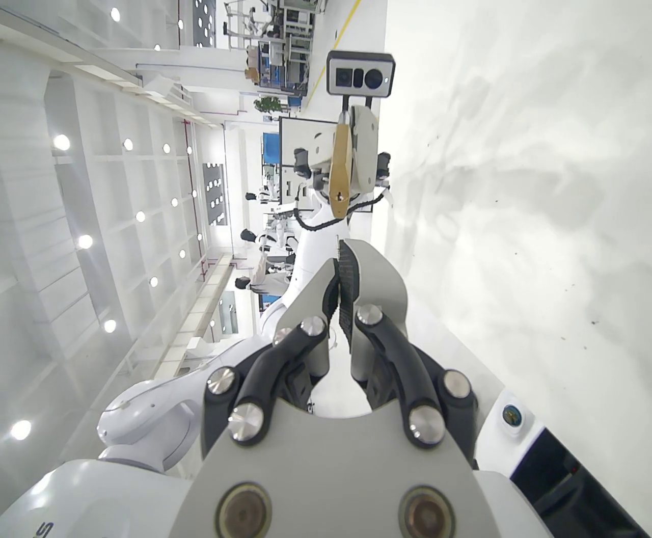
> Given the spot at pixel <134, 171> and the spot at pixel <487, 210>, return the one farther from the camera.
the spot at pixel <134, 171>
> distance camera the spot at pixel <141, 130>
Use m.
4.038 m
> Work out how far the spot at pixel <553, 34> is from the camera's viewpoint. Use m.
0.178 m
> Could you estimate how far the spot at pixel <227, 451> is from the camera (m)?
0.051 m
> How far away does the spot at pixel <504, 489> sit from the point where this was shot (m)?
0.275 m
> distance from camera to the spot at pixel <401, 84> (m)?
0.432 m
